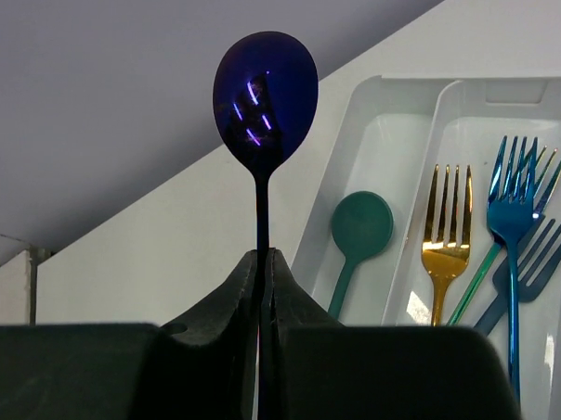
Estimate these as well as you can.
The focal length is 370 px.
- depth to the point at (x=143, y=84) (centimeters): 31
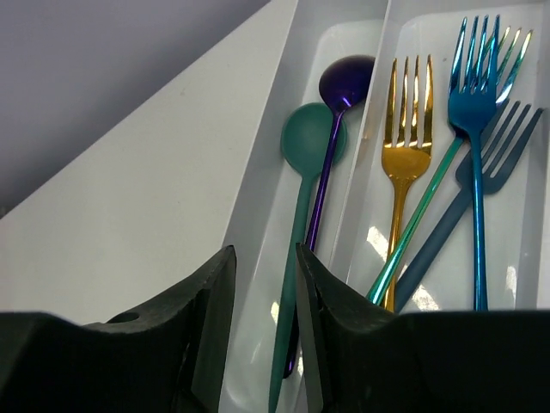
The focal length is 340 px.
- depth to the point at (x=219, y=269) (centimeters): 11
